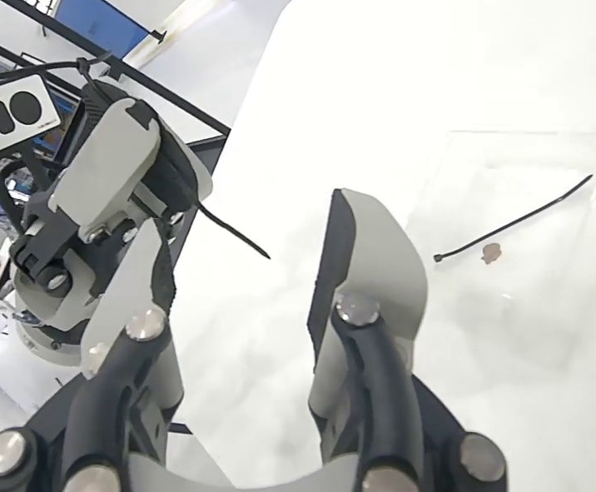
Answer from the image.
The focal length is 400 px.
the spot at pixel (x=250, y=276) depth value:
439 mm
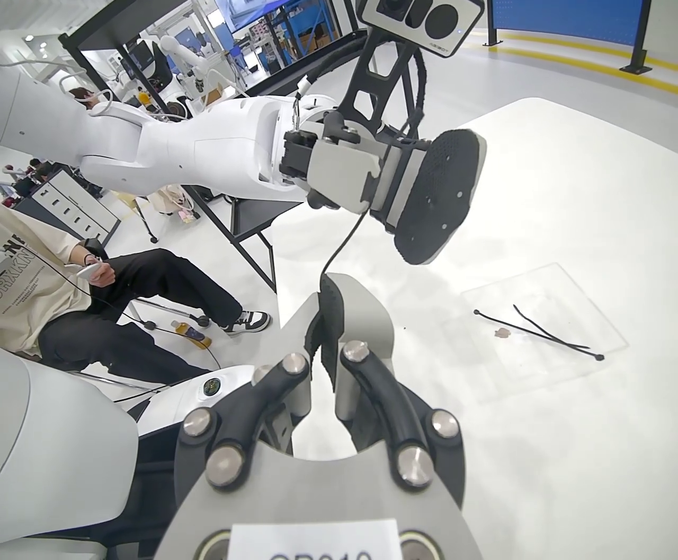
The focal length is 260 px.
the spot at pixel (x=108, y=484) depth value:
318 mm
